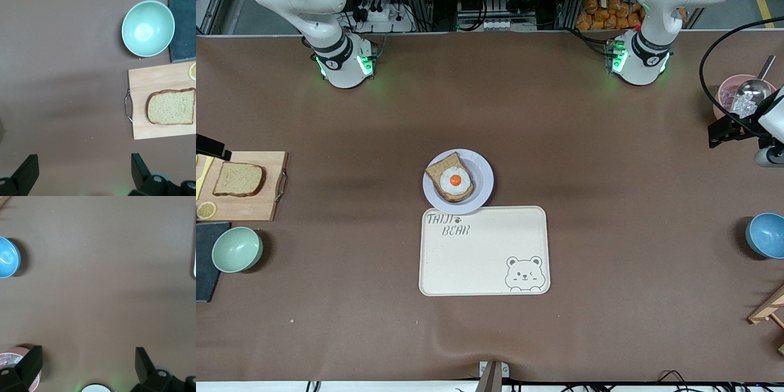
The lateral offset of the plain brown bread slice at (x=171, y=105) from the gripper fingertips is 25.0 cm right.
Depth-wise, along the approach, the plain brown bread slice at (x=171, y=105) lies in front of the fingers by 32.7 cm.
